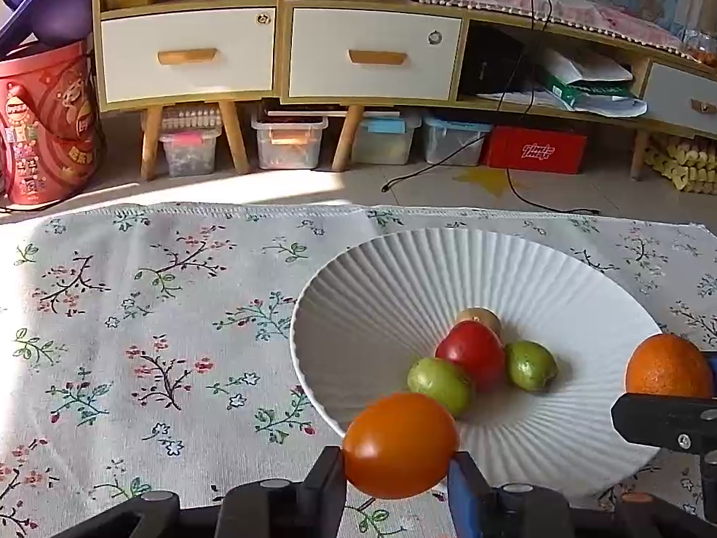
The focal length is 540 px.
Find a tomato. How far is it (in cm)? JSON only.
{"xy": [402, 442], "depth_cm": 14.7}
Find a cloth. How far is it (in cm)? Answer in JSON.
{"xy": [70, 366], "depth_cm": 27.3}
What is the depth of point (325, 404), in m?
0.235
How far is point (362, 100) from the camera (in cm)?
110.4
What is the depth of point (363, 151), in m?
1.244
